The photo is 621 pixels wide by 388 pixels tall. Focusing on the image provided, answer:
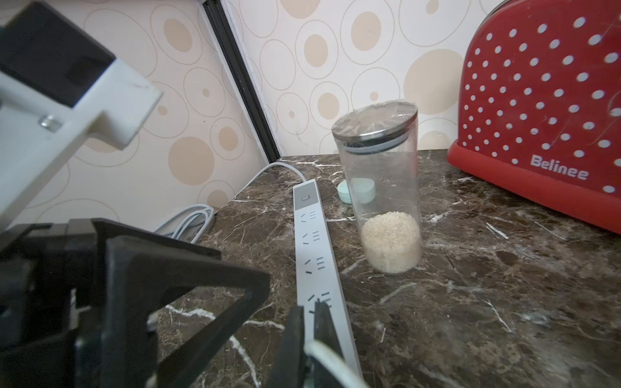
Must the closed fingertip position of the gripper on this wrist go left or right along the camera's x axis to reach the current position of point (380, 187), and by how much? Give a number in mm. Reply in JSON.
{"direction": "right", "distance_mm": 59}

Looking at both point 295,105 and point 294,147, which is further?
point 294,147

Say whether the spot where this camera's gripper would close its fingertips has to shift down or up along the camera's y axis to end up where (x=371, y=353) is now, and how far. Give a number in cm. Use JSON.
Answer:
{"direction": "down", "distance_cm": 7.7}

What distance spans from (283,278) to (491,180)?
0.29 meters

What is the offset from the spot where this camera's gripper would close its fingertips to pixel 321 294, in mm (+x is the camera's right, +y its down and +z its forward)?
(11, 40, 112)

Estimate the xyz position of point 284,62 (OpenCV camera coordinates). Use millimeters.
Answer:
(-61, -291, 523)

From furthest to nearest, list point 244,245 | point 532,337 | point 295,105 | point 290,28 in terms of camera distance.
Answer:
point 295,105
point 290,28
point 244,245
point 532,337

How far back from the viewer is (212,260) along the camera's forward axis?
0.325ft

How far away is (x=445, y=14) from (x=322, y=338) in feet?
1.55

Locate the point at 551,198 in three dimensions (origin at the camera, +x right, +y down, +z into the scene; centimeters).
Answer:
(24.5, 0.5, 21.9)

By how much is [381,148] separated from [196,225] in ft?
1.49

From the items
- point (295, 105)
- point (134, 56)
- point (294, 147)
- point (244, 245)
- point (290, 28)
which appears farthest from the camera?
point (294, 147)

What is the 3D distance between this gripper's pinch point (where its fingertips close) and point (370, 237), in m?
0.14

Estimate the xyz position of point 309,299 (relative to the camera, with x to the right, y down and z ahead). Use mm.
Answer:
(0, 95, 207)

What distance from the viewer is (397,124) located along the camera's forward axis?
154mm

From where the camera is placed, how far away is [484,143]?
274 mm

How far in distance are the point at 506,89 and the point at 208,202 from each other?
0.57 m

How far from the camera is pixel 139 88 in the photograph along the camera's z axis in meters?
0.10

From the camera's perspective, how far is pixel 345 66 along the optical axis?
1.523 feet

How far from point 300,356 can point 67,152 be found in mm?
110

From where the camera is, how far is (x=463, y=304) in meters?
0.19

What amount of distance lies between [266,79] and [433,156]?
437 mm

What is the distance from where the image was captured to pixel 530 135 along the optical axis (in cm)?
22.2

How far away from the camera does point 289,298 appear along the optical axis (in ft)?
0.83

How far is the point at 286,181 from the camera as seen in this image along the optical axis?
1.629 ft

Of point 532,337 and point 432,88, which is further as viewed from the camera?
point 432,88
